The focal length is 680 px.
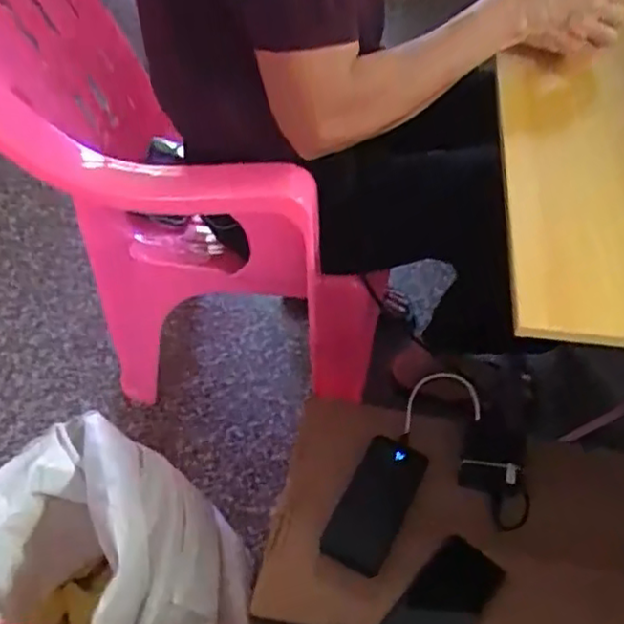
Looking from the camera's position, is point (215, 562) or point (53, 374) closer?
point (215, 562)

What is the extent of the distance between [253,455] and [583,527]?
1.597 feet

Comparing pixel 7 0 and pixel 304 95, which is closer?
pixel 304 95

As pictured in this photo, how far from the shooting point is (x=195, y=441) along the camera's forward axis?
3.404ft

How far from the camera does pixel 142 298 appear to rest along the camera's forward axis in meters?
0.920

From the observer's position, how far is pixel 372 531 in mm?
770

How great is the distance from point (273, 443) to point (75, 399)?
0.329 meters

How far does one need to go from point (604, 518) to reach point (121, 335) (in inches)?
27.29

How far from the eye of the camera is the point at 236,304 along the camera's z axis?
46.07 inches

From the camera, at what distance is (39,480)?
0.746 metres

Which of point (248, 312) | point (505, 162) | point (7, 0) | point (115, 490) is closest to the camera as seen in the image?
point (505, 162)

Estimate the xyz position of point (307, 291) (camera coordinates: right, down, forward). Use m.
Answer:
(-0.005, -0.022, 0.790)

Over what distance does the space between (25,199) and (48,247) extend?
0.379 ft

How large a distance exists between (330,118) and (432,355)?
49.5cm

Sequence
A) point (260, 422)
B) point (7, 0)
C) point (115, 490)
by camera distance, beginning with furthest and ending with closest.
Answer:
point (260, 422) > point (7, 0) > point (115, 490)

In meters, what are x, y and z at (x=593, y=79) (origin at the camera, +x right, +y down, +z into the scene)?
(0.291, -0.239, 0.697)

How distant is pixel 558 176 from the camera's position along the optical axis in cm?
60.4

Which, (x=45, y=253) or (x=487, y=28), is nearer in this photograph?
(x=487, y=28)

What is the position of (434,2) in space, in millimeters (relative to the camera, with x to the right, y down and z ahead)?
(168, -422, 944)

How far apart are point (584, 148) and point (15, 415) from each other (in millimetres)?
888

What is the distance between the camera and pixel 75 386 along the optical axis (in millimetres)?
1102

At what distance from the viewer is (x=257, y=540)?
0.943 m

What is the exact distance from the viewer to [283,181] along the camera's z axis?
0.642 m
